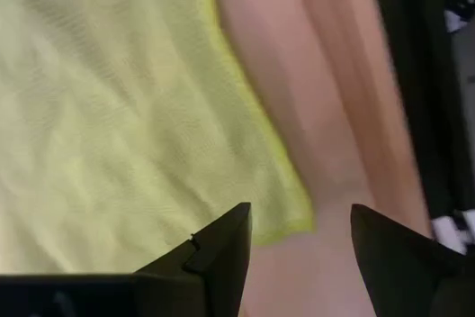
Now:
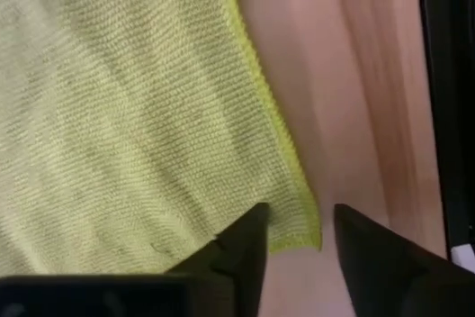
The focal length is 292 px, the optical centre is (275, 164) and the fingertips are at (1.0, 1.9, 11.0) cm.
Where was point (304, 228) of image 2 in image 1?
[298, 215]
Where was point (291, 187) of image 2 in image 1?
[284, 181]
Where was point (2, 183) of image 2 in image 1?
[32, 199]
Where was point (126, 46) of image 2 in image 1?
[128, 71]
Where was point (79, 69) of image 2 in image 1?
[90, 95]
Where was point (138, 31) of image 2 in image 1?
[137, 57]
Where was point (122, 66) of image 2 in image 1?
[127, 88]
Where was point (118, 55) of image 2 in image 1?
[122, 79]
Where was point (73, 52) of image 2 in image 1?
[84, 81]
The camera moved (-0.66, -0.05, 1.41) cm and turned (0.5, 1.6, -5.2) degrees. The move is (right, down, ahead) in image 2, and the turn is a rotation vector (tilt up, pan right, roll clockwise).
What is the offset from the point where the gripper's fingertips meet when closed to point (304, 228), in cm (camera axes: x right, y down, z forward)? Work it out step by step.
Match in image 1: (298, 215)
Lens distortion: small
Corrected for the turn = (298, 215) rotated by (-0.5, -1.6, 5.2) degrees = (285, 219)
Disparity in x = 285 − 304 = -19 px
Pixels from centre = 285 − 275 = 10 px
Depth = (focal length × move right − pixels from centre × move ahead) ÷ disparity = (292 × (-0.66) − 10 × 1.41) ÷ (-19) = (-192.72 − 14.1) ÷ (-19) = -206.82 ÷ (-19) = 10.9 cm
Right of the camera = (x − centre x) × depth ÷ focal length = (304 − 275) × 10.9 ÷ 292 = 1.1 cm
Down from the camera = (y − centre y) × depth ÷ focal length = (228 − 164) × 10.9 ÷ 292 = 2.4 cm
Offset = (right, down, depth) − fingertips = (1.1, 2.4, 10.9) − (1.0, 1.9, 11.0) = (0.1, 0.5, -0.1) cm
Would the fingertips close on that exact spot? yes
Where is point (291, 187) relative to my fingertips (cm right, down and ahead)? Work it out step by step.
Match in image 1: (284, 181)
Lens distortion: small
Corrected for the turn = (284, 181) rotated by (-0.5, -1.6, 5.2) degrees = (274, 184)
Disparity in x = 274 − 291 = -17 px
Pixels from centre = 274 − 275 = -1 px
Depth = (focal length × move right − pixels from centre × move ahead) ÷ disparity = (292 × (-0.66) − (-1) × 1.41) ÷ (-17) = (-192.72 − (-1.41)) ÷ (-17) = -191.31 ÷ (-17) = 11.3 cm
Right of the camera = (x − centre x) × depth ÷ focal length = (291 − 275) × 11.3 ÷ 292 = 0.6 cm
Down from the camera = (y − centre y) × depth ÷ focal length = (187 − 164) × 11.3 ÷ 292 = 0.9 cm
Offset = (right, down, depth) − fingertips = (0.6, 0.9, 11.3) − (1.0, 1.9, 11.0) = (-0.4, -1.0, 0.3) cm
Would the fingertips close on that exact spot? maybe
